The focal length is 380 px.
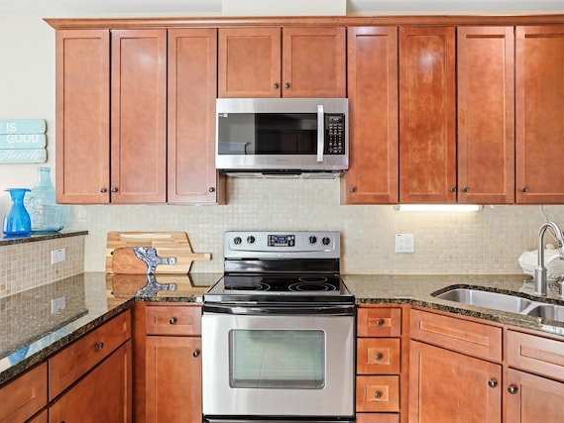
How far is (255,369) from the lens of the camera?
71.1 inches

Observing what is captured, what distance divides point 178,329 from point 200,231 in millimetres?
737

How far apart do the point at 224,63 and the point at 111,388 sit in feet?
5.56

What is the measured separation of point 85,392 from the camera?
1425 millimetres

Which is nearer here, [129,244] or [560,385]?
[560,385]

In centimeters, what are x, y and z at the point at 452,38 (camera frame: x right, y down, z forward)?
(93, -95, 205)

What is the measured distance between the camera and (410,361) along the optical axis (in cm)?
179

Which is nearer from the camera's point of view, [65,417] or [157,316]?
[65,417]

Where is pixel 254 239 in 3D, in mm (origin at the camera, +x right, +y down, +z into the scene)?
(-172, 173, 2343)

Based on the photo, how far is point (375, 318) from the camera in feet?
5.93

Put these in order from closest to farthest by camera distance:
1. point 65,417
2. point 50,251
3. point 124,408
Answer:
point 65,417
point 124,408
point 50,251

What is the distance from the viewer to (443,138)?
80.4 inches

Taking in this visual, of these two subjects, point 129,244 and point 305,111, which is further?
point 129,244

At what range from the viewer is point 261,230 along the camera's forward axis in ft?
7.84

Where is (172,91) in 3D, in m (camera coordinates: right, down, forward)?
(-0.61, -0.67, 2.10)

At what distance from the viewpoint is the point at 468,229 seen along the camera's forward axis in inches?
93.0

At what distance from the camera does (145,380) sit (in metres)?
1.82

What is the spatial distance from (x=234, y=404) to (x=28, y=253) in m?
1.29

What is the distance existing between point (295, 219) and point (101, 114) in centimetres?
128

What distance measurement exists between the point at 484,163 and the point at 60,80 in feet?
7.83

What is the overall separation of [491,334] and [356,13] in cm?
199

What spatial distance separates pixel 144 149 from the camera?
2.11 m

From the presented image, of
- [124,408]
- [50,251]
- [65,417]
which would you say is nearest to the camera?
[65,417]
